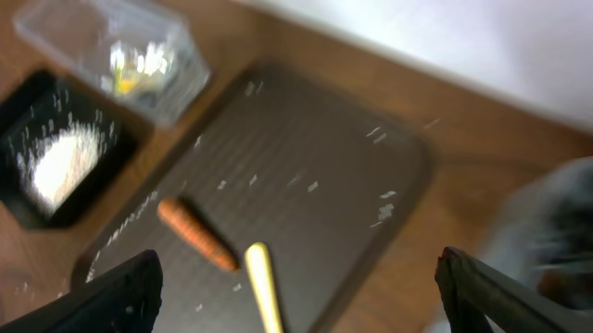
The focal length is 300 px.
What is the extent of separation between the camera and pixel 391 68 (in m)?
0.41

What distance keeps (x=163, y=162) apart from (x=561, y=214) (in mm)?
462

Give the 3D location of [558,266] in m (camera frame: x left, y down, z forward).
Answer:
(-0.243, 0.094, 0.274)

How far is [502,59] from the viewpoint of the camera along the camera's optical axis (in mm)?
320

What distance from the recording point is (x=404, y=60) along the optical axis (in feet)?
1.33

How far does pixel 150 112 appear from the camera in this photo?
1.349 ft

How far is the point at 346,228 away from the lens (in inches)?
13.36

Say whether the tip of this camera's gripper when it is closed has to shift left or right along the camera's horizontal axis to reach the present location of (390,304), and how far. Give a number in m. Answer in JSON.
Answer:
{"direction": "right", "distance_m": 0.099}

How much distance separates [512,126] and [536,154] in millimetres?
40

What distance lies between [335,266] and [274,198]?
4.25 inches

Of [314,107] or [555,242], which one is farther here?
[314,107]

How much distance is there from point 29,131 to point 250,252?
1.523ft

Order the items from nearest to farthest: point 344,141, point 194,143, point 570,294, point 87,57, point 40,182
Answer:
1. point 570,294
2. point 344,141
3. point 194,143
4. point 40,182
5. point 87,57

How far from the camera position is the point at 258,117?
1.382 feet

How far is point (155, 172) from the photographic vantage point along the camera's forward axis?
0.42 meters

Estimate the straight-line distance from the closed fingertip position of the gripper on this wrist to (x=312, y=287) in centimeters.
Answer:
25.0

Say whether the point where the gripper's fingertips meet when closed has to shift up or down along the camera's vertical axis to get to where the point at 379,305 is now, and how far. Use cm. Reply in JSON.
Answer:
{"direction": "down", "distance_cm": 10.9}

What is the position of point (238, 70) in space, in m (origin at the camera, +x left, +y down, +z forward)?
(0.085, -0.146, 0.463)

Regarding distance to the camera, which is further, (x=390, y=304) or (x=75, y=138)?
(x=75, y=138)

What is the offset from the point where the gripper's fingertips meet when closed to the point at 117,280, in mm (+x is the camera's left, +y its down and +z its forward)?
(44, -6, -20)

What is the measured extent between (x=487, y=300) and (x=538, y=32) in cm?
31.8

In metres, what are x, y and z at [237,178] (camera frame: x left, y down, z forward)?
(0.073, 0.018, 0.392)

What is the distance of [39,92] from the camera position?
0.53 m

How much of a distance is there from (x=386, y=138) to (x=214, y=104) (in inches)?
9.90

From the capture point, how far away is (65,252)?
0.41m

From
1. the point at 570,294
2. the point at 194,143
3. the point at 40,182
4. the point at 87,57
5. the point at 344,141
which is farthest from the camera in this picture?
the point at 87,57

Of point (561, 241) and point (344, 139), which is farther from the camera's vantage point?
point (344, 139)
